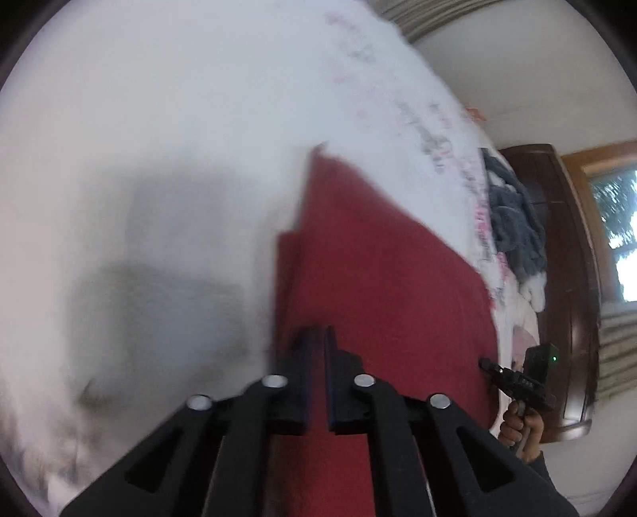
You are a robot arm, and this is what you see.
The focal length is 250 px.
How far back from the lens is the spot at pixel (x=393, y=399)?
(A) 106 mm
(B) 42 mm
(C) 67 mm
(C)

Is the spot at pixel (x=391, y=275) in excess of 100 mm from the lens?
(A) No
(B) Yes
(B)

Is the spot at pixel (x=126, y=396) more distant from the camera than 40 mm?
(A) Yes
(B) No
(A)

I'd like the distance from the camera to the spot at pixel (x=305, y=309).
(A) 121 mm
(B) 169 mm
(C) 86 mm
(B)

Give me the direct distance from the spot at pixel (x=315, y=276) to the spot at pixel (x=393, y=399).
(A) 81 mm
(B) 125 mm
(B)

